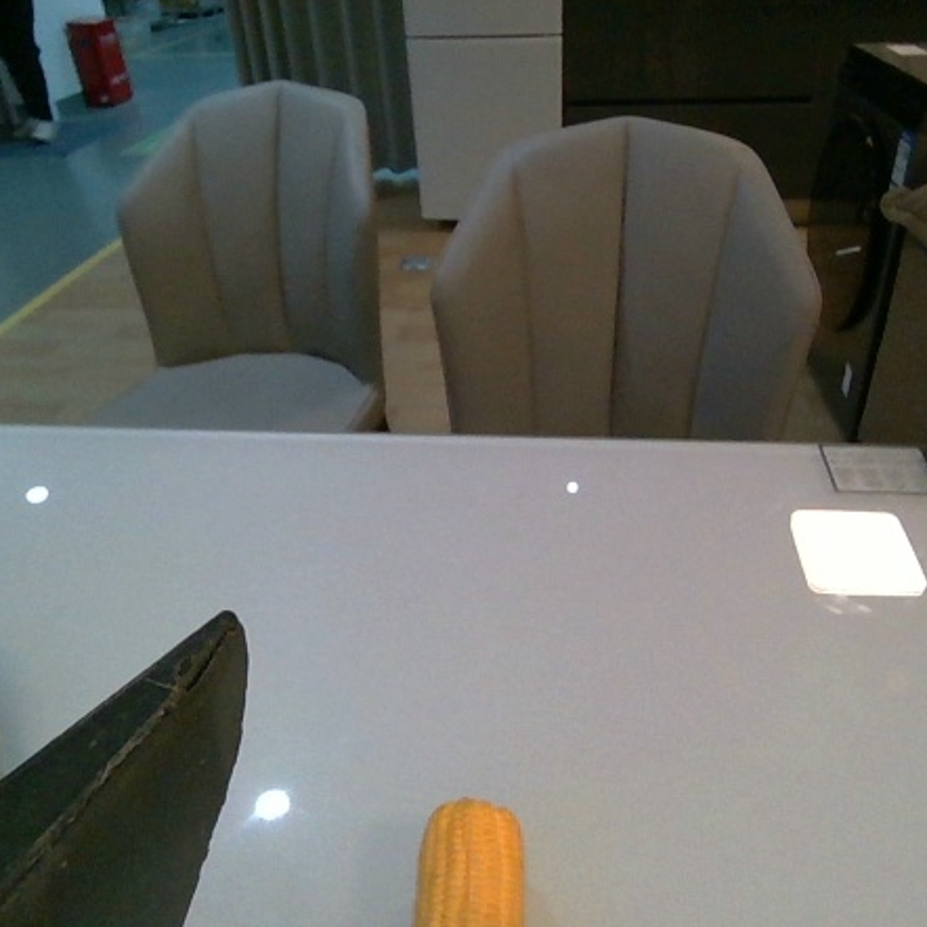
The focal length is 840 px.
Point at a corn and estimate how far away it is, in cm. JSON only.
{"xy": [470, 860], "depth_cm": 36.0}
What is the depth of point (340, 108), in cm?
126.4
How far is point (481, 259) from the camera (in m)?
1.002
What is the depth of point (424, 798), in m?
0.478
